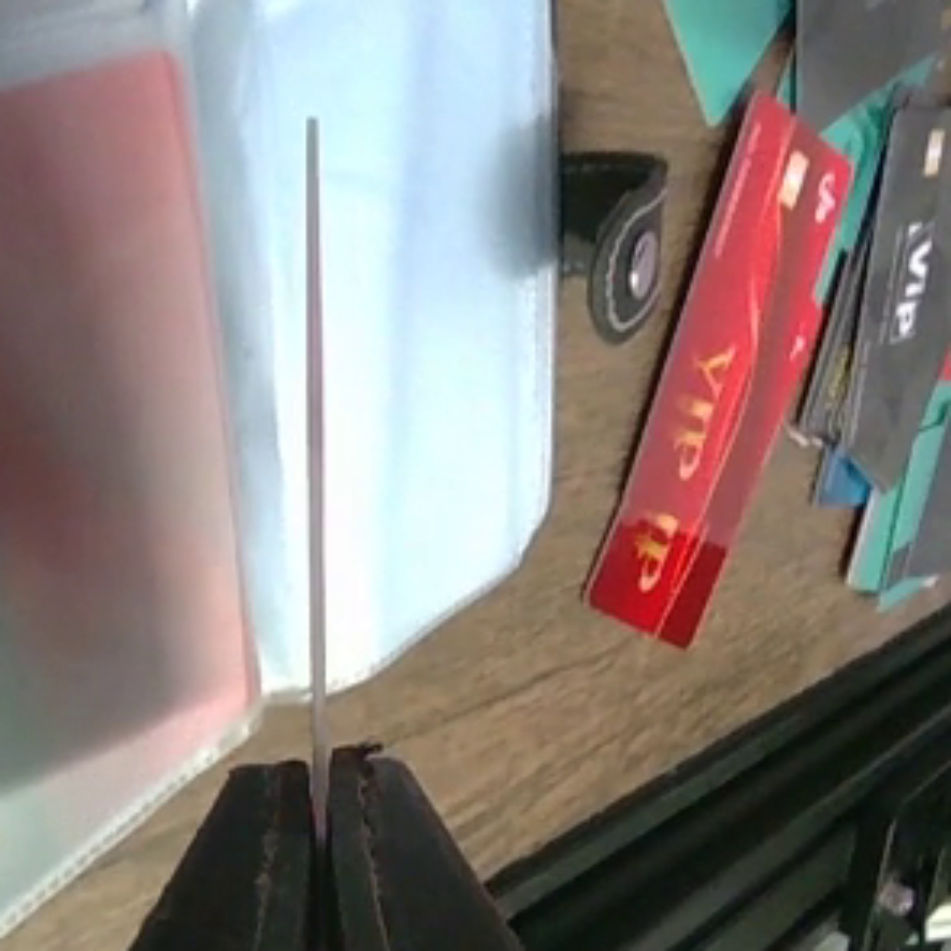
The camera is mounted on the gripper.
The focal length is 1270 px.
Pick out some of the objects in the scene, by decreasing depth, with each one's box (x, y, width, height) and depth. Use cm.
blue card: [812, 448, 62, 58], 33.1 cm
black VIP card: [796, 235, 74, 210], 30.5 cm
red VIP card: [587, 93, 264, 552], 26.7 cm

